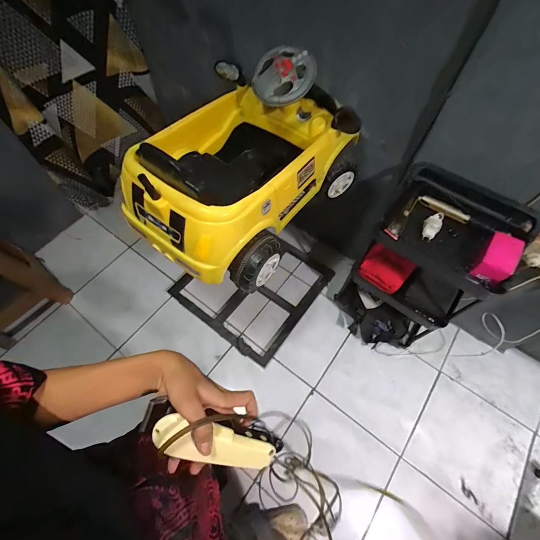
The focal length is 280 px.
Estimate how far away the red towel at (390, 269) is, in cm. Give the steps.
Endpoints: (364, 255), (404, 282)
Real size ≈ 18.0 cm
Apparent size = √((404 − 364)² + (282 − 255)²) = 48 px
Depth = focal length × real size / apparent size = 280 × 18.0 / 48 = 105.0 cm
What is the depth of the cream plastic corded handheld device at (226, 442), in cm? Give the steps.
Endpoints: (151, 431), (283, 447)
Real size ≈ 15.3 cm
Apparent size = √((283 − 151)² + (447 − 431)²) = 133 px
Depth = focal length × real size / apparent size = 280 × 15.3 / 133 = 32.2 cm
